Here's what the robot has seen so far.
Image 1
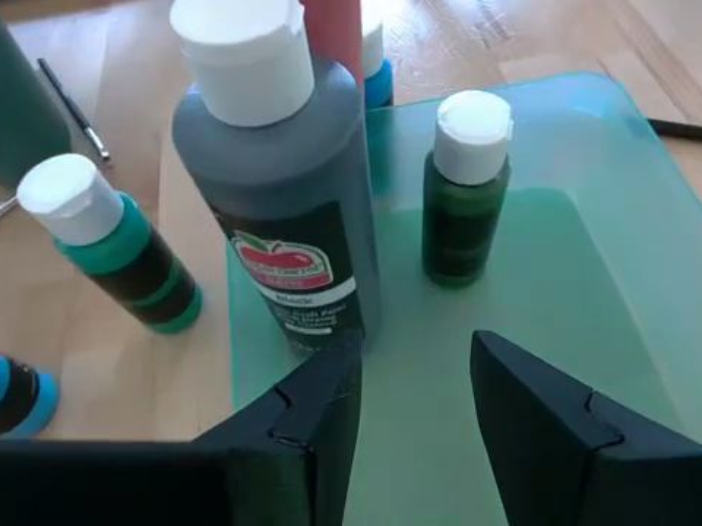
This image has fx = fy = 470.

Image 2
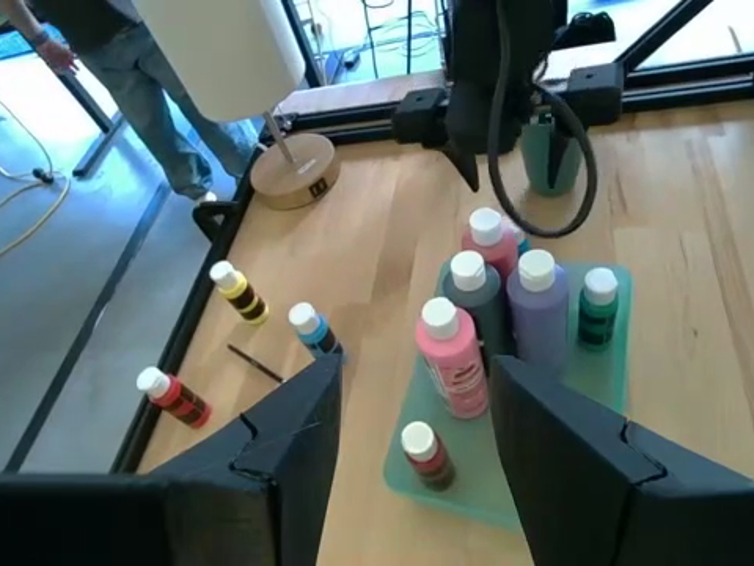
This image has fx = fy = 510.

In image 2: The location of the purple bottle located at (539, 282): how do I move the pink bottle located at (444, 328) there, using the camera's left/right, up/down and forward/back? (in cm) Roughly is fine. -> Right: 7 cm / up: 4 cm / back: 0 cm
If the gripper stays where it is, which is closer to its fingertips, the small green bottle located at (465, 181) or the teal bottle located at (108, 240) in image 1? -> The small green bottle
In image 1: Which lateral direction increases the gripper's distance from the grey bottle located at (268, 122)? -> Right
